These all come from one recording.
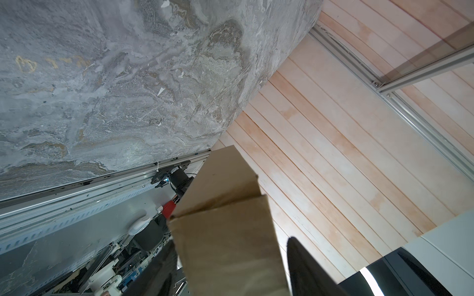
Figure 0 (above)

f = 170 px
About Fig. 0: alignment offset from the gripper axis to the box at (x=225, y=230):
0.2 centimeters to the left and 1.9 centimeters up
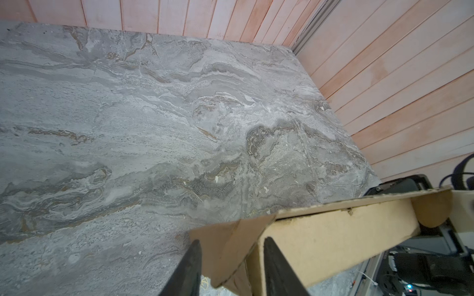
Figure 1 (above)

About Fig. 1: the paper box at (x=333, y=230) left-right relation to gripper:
right
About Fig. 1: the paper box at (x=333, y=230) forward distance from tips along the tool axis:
4.3 centimeters
